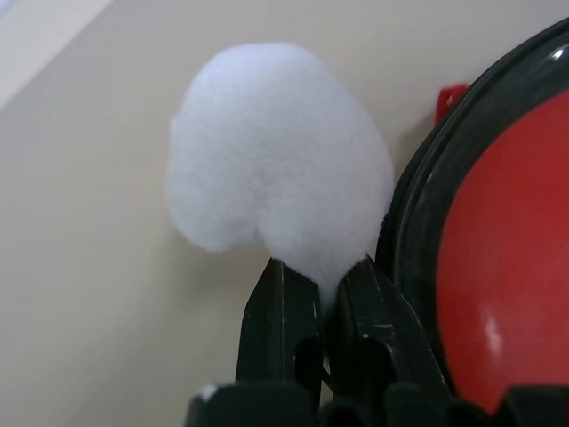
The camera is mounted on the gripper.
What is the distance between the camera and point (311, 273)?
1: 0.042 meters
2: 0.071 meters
2: 0.071 meters
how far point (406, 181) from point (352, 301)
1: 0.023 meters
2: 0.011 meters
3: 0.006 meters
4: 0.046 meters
4: 0.046 meters
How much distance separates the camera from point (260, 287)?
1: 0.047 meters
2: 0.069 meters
2: 0.069 meters
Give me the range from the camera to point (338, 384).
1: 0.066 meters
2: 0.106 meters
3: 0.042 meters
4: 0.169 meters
1: 0.066 meters
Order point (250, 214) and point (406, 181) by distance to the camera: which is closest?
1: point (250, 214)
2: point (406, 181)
1: point (250, 214)
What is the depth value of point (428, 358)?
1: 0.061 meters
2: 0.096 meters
1: 0.061 meters
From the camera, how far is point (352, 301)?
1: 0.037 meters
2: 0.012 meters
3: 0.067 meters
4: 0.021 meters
3: 0.067 meters
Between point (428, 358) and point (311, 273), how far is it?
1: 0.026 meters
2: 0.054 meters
1: 0.026 meters
